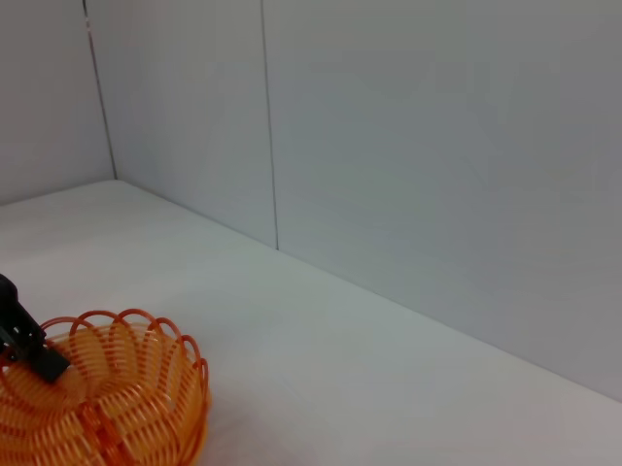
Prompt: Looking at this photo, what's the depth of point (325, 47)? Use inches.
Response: 20.0

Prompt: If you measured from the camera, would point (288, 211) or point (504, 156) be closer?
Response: point (504, 156)

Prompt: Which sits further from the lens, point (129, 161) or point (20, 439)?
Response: point (129, 161)

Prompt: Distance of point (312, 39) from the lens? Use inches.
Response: 20.3

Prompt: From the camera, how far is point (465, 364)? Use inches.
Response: 17.9

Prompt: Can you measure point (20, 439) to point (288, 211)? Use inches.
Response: 13.0

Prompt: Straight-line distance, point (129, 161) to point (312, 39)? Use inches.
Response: 17.5

